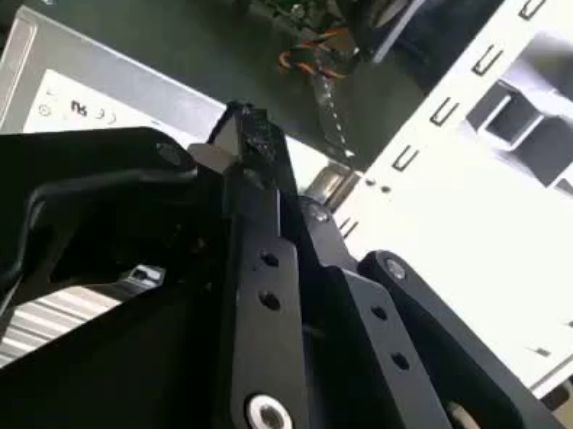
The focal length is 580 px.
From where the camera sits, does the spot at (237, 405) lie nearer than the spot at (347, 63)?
yes
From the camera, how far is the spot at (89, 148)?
9.6 cm
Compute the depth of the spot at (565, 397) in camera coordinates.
196.4 cm
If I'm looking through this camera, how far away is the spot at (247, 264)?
9.0 cm
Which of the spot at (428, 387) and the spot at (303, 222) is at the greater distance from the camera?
the spot at (303, 222)
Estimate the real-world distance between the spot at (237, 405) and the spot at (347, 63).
25.3 cm
